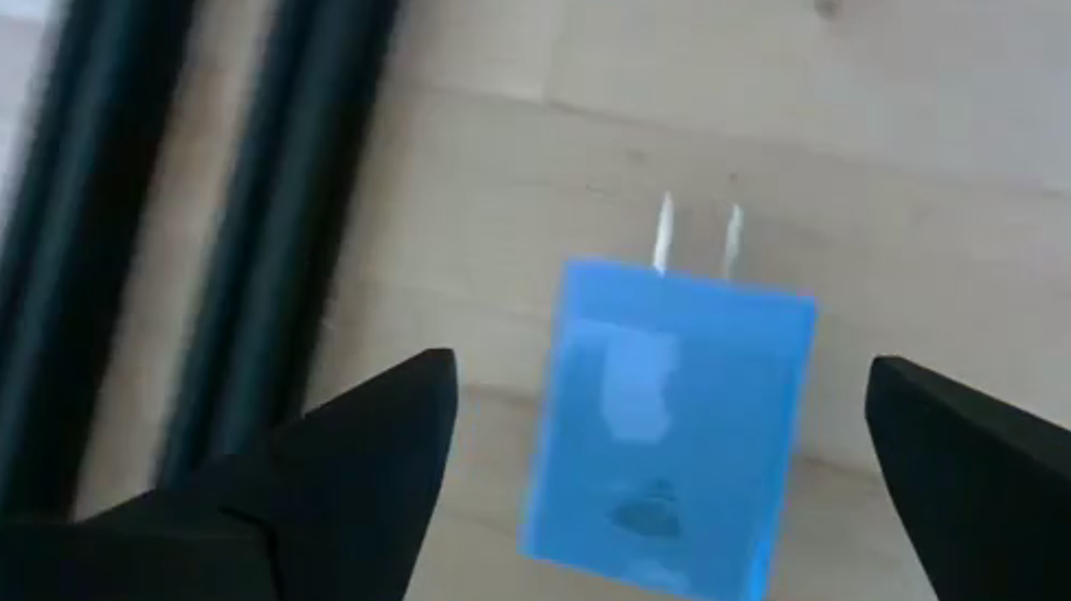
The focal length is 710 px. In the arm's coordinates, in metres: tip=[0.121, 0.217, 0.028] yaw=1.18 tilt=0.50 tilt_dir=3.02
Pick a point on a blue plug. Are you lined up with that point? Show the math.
Blue plug: pixel (666, 433)
Where the gripper would land: (664, 377)
Gap right in the image ≈ 0.000 m
Gap up in the image ≈ -0.011 m
Image right, in the arm's axes = (cos(yaw), sin(yaw)) = (cos(1.18), sin(1.18)) = (0.381, 0.925)
Image up, in the arm's axes = (-sin(yaw), cos(yaw)) = (-0.925, 0.381)
Move = gap right × image right + gap up × image up = 0.000 × (0.381, 0.925) + (-0.011) × (-0.925, 0.381) = (0.010, -0.004) m
Goal = tip + move = (0.121, 0.217) + (0.010, -0.004) = (0.131, 0.213) m
Length of the move = √(0.010² + (-0.004)²) = 0.011 m
Lined up (within 0.02 m)? 0.011 < 0.02, so yes
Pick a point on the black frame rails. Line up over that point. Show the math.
Black frame rails: pixel (310, 187)
Where the gripper would land: (664, 377)
Gap right in the image ≈ -0.079 m
Gap up in the image ≈ 0.041 m
Image right, in the arm's axes = (cos(yaw), sin(yaw)) = (cos(1.18), sin(1.18)) = (0.381, 0.925)
Image up, in the arm's axes = (-sin(yaw), cos(yaw)) = (-0.925, 0.381)
Move = gap right × image right + gap up × image up = -0.079 × (0.381, 0.925) + 0.041 × (-0.925, 0.381) = (-0.068, -0.057) m
Goal = tip + move = (0.121, 0.217) + (-0.068, -0.057) = (0.053, 0.160) m
Length of the move = √((-0.068)² + (-0.057)²) = 0.089 m
Lined up before moving (within 0.02 m)? 0.089 ≥ 0.02, so no
